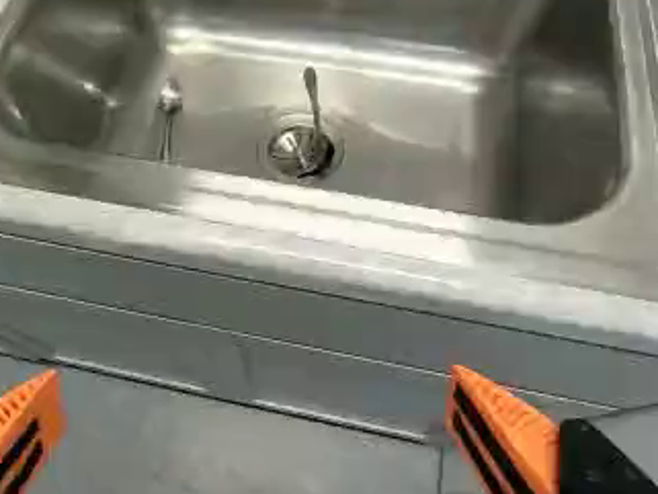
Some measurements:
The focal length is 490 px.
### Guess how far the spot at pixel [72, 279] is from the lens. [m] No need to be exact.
0.44 m

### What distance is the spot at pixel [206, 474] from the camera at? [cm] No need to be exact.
107 cm

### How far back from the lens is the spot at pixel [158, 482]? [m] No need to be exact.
1.05 m

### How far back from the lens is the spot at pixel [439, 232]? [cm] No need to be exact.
37 cm

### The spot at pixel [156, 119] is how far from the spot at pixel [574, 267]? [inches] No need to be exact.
21 in

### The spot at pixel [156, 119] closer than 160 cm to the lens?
yes

